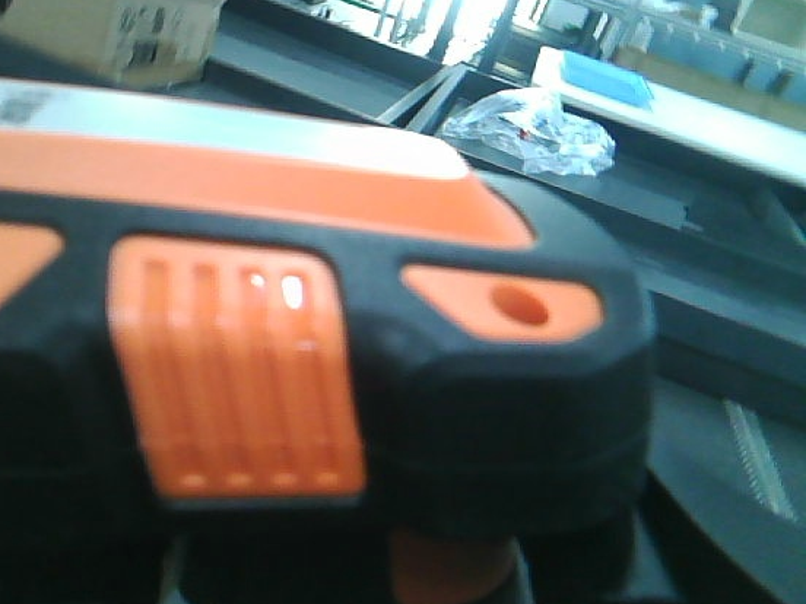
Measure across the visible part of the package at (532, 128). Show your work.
Actual span ≈ 29.6 cm
Edge pixels: (474, 103), (612, 164)
Span in pixels = √((612 - 474)² + (164 - 103)²) = 151 px
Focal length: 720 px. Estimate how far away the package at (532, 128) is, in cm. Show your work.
Distance = focal length · actual span / span in pixels = 720 · 29.6 / 151 = 141.1 cm
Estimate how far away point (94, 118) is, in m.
0.08
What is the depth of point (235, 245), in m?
0.06
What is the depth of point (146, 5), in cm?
79.2
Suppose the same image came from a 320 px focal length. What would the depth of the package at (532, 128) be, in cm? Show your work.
Distance = focal length · actual span / span in pixels = 320 · 29.6 / 151 = 62.7 cm
